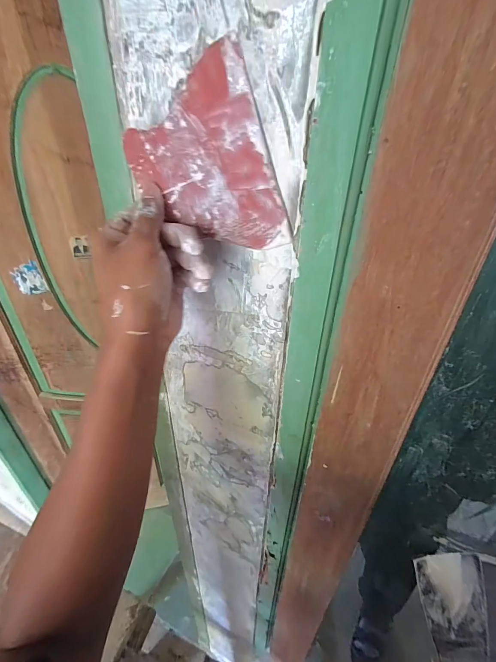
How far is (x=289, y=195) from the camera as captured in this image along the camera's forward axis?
0.206m

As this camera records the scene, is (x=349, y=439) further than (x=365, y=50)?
Yes

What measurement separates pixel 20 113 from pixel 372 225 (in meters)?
0.799

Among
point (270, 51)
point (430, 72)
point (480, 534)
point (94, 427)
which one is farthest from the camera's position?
point (480, 534)

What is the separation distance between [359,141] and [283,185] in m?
0.050

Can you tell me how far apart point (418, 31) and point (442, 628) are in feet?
1.218

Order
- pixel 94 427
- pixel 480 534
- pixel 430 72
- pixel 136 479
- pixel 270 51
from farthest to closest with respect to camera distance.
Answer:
pixel 480 534 → pixel 136 479 → pixel 94 427 → pixel 270 51 → pixel 430 72

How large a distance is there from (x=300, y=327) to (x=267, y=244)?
0.073m

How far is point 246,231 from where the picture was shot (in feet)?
0.734

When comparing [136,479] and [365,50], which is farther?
[136,479]

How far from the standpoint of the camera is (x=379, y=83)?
0.540 ft

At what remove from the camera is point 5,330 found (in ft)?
2.858

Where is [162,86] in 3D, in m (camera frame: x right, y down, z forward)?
(-0.058, -0.166, 0.209)

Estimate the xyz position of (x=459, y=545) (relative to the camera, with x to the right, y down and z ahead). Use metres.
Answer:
(0.207, 0.209, 0.301)

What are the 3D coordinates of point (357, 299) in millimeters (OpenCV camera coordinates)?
(78, -23, 220)

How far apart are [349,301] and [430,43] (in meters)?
0.139

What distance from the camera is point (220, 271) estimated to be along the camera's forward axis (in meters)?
0.263

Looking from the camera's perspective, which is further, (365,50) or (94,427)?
(94,427)

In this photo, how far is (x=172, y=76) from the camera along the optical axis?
20.3 cm

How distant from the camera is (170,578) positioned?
48.81 inches

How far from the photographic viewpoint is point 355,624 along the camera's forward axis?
1128 mm

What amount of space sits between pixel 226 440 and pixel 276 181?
0.299 meters

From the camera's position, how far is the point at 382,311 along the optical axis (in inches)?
8.50
